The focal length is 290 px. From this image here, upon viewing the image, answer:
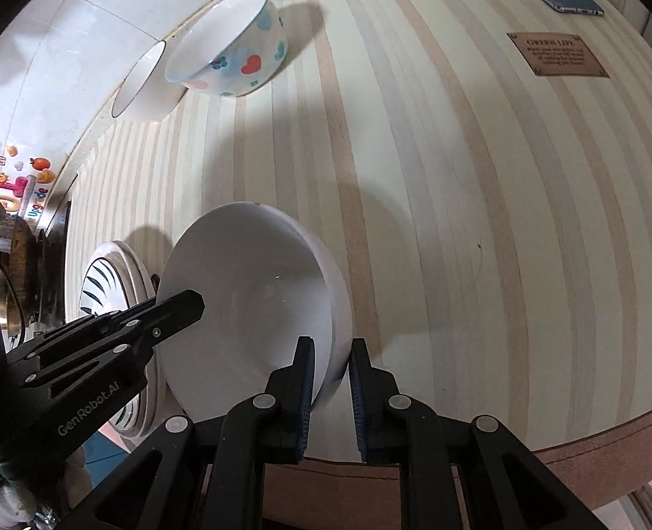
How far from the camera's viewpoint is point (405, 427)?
0.210 feet

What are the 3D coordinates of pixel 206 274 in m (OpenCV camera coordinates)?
(-0.068, 0.005, 0.153)

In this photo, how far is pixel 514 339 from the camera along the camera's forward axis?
0.397 ft

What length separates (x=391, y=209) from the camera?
156 mm

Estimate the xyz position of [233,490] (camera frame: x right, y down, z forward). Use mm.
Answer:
(-19, 45, 42)

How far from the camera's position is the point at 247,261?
156mm

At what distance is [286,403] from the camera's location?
75mm

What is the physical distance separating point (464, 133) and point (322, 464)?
0.738ft

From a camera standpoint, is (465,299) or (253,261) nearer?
(465,299)

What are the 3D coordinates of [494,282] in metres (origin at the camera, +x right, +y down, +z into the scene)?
(0.086, 0.009, 0.129)

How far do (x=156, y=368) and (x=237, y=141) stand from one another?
0.192m

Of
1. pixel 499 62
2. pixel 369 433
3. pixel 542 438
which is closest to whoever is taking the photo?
pixel 369 433

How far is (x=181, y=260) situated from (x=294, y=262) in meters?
0.064

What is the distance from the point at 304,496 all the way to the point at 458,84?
0.993 ft

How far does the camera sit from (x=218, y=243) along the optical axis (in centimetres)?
14.4

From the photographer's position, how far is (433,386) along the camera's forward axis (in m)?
0.137

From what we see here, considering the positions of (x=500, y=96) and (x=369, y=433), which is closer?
(x=369, y=433)

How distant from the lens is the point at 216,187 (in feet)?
0.712

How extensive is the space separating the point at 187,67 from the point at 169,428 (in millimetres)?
283

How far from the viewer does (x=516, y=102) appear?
0.126 m

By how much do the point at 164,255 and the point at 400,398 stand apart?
0.805 feet

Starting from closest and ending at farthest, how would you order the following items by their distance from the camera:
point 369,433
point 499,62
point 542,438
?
point 369,433 < point 542,438 < point 499,62
